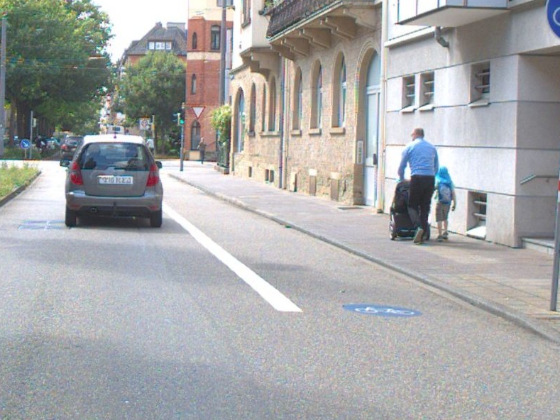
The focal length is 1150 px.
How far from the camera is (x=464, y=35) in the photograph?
20467mm

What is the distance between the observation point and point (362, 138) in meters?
28.3

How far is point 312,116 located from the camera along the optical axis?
34066 mm

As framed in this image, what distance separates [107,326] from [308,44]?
85.0 feet

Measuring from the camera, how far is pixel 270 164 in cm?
4108

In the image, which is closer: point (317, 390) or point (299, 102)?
point (317, 390)

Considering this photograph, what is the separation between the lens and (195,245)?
16880mm

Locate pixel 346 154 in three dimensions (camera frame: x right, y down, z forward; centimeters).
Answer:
(166, -136, 2952)

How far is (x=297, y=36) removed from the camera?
1345 inches

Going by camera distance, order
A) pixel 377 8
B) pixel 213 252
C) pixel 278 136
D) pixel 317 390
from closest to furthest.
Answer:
pixel 317 390 < pixel 213 252 < pixel 377 8 < pixel 278 136

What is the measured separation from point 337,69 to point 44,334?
22.9 meters

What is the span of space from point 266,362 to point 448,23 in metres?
13.5

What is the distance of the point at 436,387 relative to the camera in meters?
7.58

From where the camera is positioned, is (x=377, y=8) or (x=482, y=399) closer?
(x=482, y=399)

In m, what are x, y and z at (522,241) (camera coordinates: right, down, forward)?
(3.64, 0.43, 18.08)

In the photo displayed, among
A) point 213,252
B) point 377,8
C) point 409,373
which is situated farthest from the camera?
point 377,8

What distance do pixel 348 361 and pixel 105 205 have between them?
39.4 feet

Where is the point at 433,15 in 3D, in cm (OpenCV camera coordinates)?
(252, -307, 1919)

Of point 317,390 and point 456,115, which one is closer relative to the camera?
point 317,390

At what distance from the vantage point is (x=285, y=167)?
124 feet

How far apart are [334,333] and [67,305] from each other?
8.02ft

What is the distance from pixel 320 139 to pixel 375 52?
5.69 metres

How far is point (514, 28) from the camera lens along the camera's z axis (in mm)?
18123
